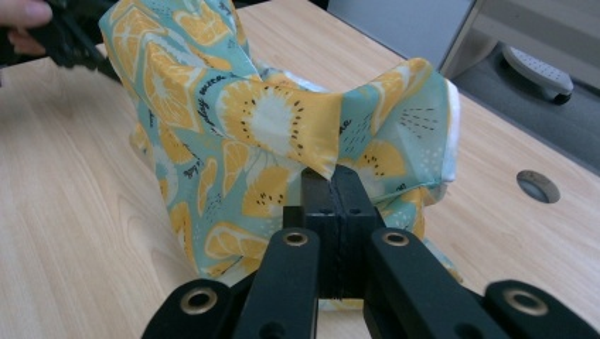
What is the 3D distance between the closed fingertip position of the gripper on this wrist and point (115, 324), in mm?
221

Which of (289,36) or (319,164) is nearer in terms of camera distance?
(319,164)

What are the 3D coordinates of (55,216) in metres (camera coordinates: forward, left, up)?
(0.280, 0.224, -0.044)

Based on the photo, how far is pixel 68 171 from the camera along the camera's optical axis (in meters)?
0.312

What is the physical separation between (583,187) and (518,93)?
4.675 feet

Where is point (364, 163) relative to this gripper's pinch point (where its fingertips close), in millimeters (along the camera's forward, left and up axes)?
(38, -23, 9)

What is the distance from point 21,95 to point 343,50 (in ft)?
1.479

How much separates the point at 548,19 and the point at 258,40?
46.91 inches

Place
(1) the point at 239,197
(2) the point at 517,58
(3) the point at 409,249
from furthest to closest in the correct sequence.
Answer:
(2) the point at 517,58, (1) the point at 239,197, (3) the point at 409,249

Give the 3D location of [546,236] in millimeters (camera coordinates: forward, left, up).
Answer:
(323, -262, -72)

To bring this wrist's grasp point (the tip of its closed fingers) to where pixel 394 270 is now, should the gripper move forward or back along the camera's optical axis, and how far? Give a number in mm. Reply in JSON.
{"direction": "back", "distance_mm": 52}

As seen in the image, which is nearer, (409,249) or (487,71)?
(409,249)

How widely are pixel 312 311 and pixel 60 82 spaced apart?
19.15 inches

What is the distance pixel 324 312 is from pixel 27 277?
0.791 feet

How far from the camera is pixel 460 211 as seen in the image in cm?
33.2

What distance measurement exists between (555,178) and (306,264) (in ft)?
1.474

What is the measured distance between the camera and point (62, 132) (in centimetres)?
34.4

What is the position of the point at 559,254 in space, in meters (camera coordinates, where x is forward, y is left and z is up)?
(0.311, -0.265, -0.088)

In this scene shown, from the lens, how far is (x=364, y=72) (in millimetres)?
480

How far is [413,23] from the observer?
4.551 ft

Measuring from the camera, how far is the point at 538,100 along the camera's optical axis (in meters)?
1.499

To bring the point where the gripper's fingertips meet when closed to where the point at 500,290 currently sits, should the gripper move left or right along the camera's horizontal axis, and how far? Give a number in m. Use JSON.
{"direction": "right", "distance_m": 0.028}

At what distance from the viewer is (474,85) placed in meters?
1.534

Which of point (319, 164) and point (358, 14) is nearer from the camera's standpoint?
point (319, 164)

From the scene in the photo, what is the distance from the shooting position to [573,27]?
1.078 meters

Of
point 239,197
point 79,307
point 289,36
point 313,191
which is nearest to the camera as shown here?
point 313,191

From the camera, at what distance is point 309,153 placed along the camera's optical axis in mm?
108
